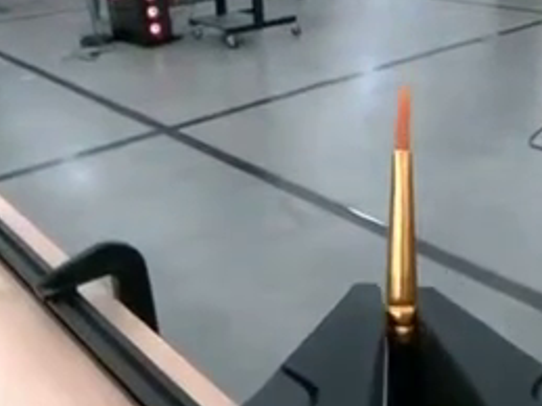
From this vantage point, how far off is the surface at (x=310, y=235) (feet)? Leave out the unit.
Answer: 8
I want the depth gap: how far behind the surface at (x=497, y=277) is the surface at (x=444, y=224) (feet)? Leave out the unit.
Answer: 1
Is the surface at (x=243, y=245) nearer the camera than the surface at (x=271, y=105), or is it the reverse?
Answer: surface at (x=243, y=245)
